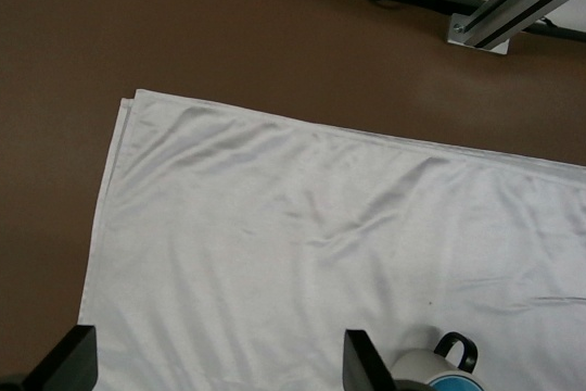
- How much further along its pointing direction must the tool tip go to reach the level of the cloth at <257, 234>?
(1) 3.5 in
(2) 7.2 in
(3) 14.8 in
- (3) 14.8 in
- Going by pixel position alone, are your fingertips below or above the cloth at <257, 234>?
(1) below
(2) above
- (1) below
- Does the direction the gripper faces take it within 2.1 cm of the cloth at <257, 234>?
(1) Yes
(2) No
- (2) No
